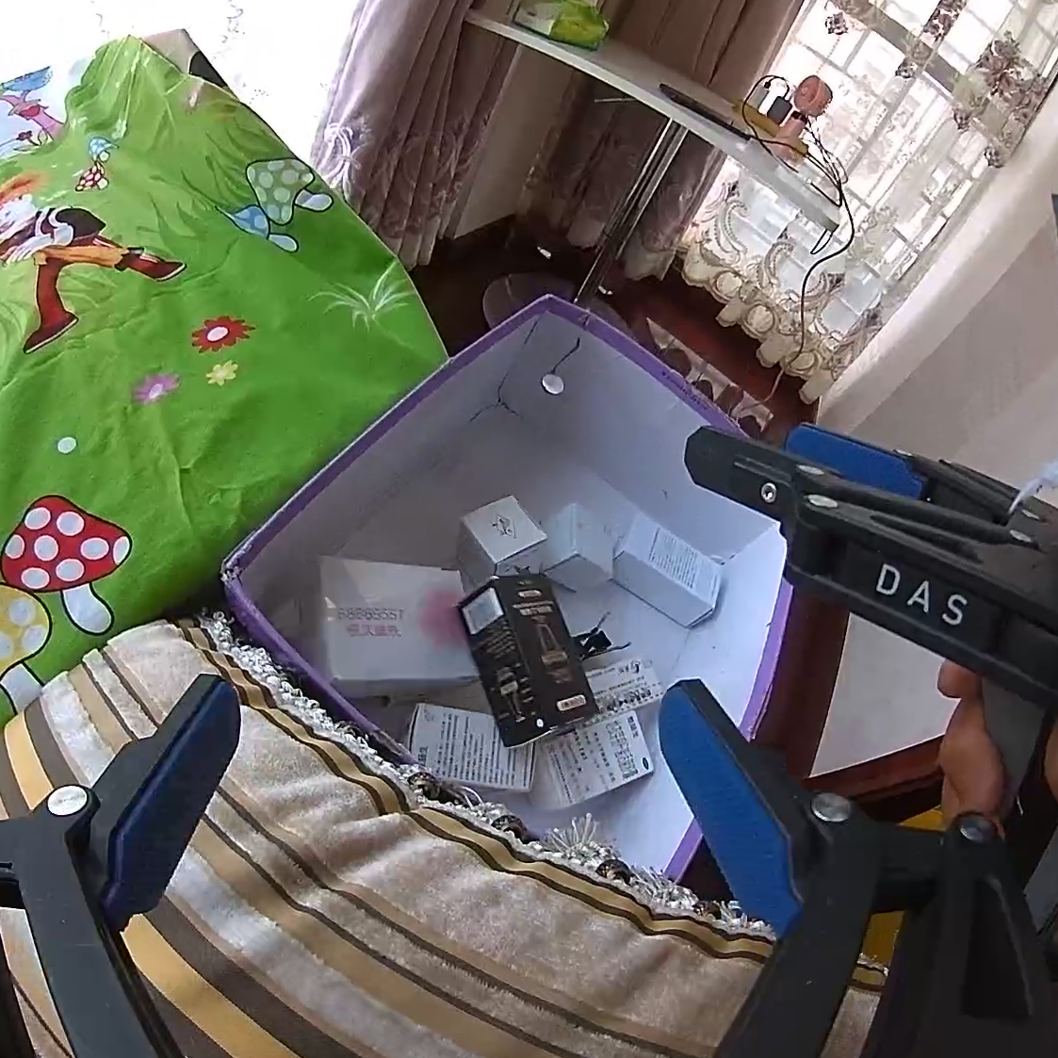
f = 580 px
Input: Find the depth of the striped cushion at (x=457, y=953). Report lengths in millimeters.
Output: 103mm.
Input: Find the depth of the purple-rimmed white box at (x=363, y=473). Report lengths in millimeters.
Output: 306mm.
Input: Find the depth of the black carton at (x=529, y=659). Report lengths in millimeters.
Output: 292mm.
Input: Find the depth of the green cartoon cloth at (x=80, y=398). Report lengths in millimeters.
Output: 253mm.
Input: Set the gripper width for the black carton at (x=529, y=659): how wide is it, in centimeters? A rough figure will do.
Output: 6cm.
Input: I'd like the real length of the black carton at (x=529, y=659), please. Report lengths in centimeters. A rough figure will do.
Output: 9cm.
